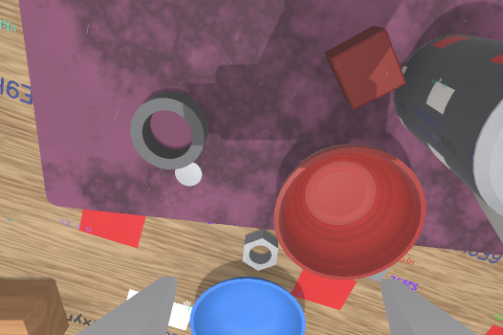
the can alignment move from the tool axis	0.076 m to the right, then 0.046 m up
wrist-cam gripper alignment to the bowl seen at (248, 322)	0.024 m to the left, then 0.163 m down
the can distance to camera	0.154 m
